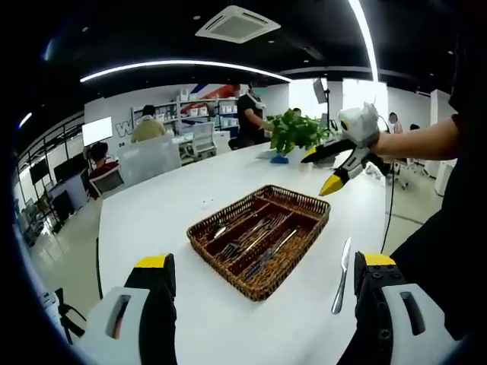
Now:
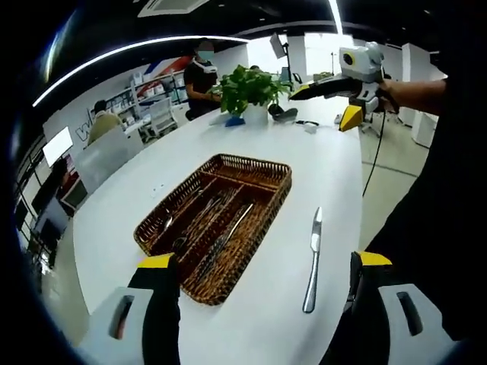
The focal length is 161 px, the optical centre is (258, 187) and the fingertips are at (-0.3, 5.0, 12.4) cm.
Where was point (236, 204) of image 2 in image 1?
[283, 227]
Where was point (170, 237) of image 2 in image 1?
[223, 242]
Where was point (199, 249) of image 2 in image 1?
[250, 256]
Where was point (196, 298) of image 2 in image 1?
[244, 292]
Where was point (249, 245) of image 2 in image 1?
[295, 258]
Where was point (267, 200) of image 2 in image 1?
[310, 227]
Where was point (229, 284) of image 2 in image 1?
[275, 284]
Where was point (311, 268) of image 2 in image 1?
[340, 281]
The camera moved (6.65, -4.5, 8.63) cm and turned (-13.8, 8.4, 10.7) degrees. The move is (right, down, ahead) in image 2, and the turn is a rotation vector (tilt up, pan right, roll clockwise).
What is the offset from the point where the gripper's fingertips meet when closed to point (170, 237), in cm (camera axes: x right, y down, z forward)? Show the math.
Match in image 1: (223, 242)
Lens distortion: too large to triangulate
Depth by eye ≈ 30.3 cm
Right of the camera ≈ -19.4 cm
Down from the camera ≈ 11.0 cm
Offset = (right, down, depth) − fingertips = (-19.4, 11.0, 30.3) − (-0.3, 5.0, 12.4) = (-19.1, 6.0, 17.9) cm
Would closing now pinch that exact spot? no
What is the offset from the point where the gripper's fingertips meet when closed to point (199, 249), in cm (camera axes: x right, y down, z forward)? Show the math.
Match in image 1: (250, 256)
Lens distortion: too large to triangulate
Depth by eye ≈ 27.4 cm
Right of the camera ≈ -11.2 cm
Down from the camera ≈ 11.8 cm
Offset = (right, down, depth) − fingertips = (-11.2, 11.8, 27.4) − (-0.3, 5.0, 12.4) = (-10.9, 6.8, 15.0) cm
Would closing now pinch that exact spot? no
